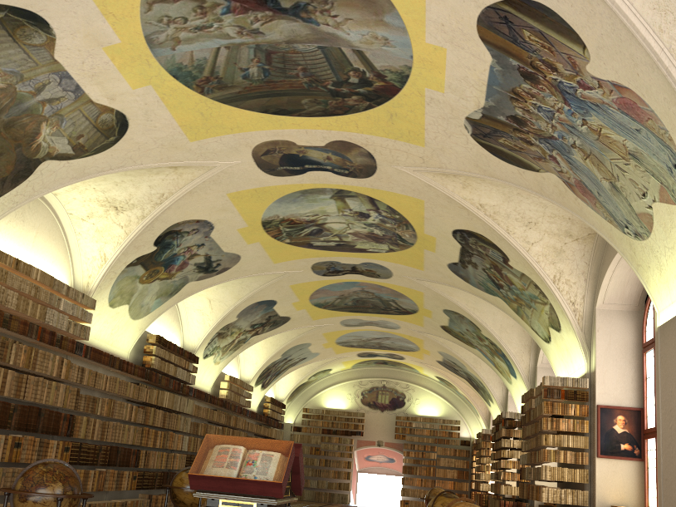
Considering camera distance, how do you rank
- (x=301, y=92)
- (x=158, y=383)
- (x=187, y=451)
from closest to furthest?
(x=301, y=92)
(x=158, y=383)
(x=187, y=451)

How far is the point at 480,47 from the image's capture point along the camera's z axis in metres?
9.46

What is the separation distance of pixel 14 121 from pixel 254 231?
7.85 m

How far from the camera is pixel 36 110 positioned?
11117mm

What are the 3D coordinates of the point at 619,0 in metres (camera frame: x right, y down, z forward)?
(2.72, -2.45, 7.35)

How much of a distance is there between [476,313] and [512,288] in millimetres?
5008

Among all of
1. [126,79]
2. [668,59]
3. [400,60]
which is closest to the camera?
[668,59]

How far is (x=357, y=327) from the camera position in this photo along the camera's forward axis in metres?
30.3

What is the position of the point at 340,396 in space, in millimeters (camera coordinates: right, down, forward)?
(114, 7877, 40395)

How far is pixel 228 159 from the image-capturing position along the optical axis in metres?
14.4

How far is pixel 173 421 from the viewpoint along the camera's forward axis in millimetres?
21464

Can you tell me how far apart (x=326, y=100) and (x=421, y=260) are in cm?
816

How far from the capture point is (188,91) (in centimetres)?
1191

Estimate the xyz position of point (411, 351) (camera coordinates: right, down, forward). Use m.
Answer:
(3.42, 4.59, 34.21)

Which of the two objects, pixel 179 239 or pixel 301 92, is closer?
pixel 301 92

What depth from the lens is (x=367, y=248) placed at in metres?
19.7

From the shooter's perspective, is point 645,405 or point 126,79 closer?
point 126,79

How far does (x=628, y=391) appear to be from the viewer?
14305 millimetres

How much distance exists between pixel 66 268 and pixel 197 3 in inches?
326

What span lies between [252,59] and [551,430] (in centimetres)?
896

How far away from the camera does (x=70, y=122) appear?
38.5 ft

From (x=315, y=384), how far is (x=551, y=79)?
1305 inches

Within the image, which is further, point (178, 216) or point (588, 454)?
point (178, 216)
